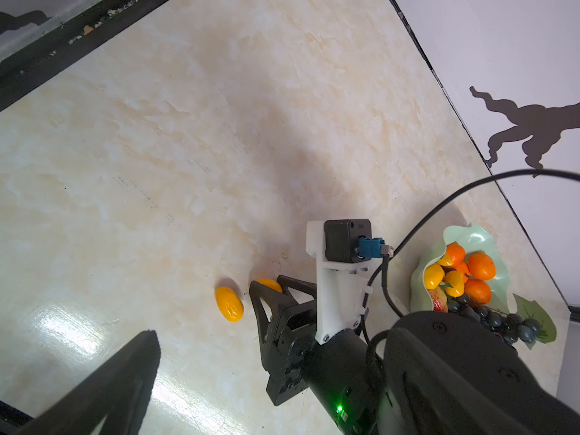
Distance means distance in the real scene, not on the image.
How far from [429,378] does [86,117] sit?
0.993ft

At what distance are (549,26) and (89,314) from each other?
2.404 ft

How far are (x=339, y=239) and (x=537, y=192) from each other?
2.252 feet

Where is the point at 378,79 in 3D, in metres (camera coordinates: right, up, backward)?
(0.148, 0.220, -0.418)

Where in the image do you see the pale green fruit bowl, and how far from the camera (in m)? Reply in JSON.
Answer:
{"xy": [483, 238], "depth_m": 0.440}

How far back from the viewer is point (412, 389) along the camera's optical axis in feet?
0.282

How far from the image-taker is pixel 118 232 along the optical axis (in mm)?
226

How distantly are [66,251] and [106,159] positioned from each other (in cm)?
8.6

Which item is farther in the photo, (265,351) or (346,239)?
(265,351)

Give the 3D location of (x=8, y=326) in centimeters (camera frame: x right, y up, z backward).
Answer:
(-23.2, -8.4, -18.6)

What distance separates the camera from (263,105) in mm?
308

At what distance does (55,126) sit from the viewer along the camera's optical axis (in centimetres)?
20.2

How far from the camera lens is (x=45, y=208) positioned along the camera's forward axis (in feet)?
0.651

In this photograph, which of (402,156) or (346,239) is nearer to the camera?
(346,239)

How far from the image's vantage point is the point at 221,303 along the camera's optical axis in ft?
0.842

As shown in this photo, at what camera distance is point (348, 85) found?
38.3cm

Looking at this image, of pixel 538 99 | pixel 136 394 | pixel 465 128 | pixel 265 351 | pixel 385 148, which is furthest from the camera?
pixel 465 128

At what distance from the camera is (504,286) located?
18.15 inches
